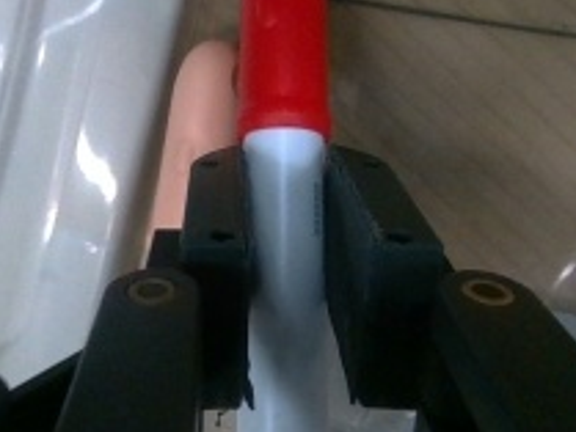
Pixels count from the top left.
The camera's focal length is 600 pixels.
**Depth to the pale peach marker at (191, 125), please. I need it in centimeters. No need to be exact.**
Along the camera's viewing axis, the pale peach marker at (191, 125) is 11 centimeters out.

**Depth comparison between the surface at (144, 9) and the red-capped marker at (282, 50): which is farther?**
Given the surface at (144, 9) and the red-capped marker at (282, 50), the farther one from the lens is the surface at (144, 9).

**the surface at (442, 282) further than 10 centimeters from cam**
No

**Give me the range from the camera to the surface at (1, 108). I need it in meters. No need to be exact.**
Along the camera's viewing axis, the surface at (1, 108) is 0.14 meters out.

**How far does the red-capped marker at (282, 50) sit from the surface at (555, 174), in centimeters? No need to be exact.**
The Euclidean distance from the surface at (555, 174) to the red-capped marker at (282, 50) measures 7 centimeters.

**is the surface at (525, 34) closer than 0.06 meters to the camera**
No

